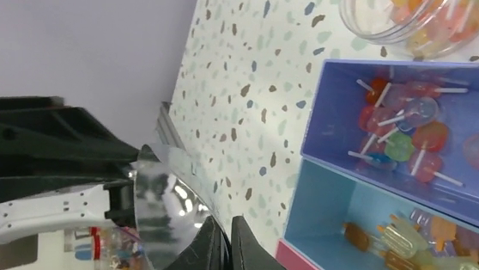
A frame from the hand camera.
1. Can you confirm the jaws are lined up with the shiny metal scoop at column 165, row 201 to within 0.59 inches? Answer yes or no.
No.
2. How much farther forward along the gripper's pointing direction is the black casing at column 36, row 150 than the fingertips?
7.3 centimeters.
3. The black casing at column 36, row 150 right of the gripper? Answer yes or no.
No.
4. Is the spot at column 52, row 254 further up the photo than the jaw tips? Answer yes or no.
No.
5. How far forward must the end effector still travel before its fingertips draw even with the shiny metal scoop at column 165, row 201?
1.7 centimeters.
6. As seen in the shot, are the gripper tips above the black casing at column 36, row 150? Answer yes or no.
No.
